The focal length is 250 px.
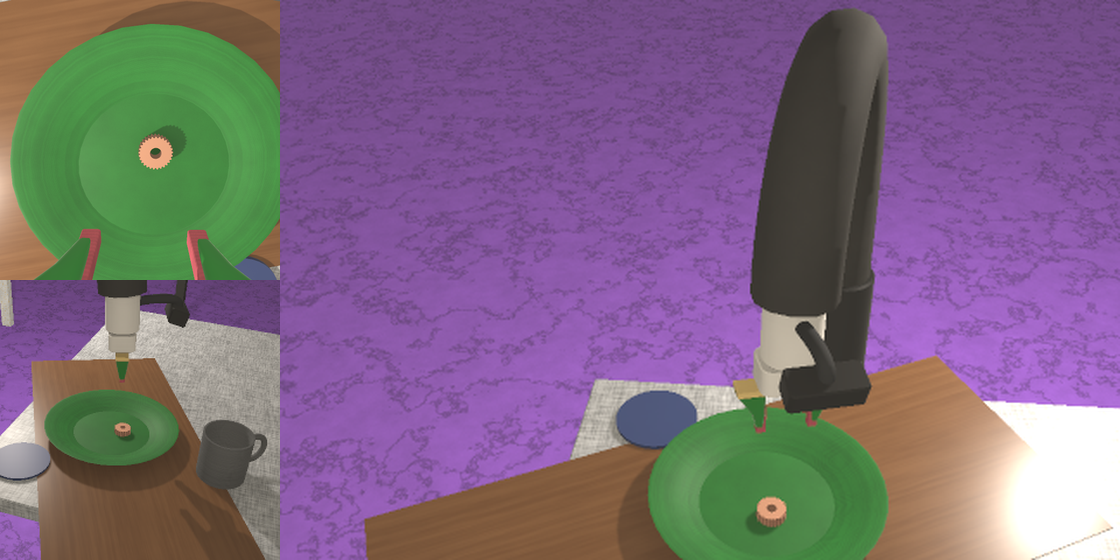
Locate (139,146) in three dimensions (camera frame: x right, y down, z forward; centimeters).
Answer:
(0.0, 0.6, 21.3)

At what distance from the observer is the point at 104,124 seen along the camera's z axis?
0.214 meters

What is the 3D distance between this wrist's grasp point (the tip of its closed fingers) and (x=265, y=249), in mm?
200

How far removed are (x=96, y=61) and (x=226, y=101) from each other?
0.108 meters

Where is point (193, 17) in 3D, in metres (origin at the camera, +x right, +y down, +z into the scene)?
(0.042, -0.097, 0.195)

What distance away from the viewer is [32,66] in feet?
0.671

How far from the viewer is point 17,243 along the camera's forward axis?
0.819 feet

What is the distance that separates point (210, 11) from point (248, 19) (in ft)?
0.101

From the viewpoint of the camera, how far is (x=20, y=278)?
261mm

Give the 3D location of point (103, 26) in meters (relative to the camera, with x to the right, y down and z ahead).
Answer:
(-0.029, -0.089, 0.196)

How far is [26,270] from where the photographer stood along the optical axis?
0.848 ft

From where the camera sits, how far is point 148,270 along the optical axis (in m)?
0.240

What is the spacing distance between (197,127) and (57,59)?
0.422 feet

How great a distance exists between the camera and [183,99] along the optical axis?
20.8 centimetres

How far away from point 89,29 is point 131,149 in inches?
4.07

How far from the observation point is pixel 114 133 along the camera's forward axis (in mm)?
216

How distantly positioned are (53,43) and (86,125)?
0.070 m

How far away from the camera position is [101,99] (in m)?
0.205

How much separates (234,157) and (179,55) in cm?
10.2
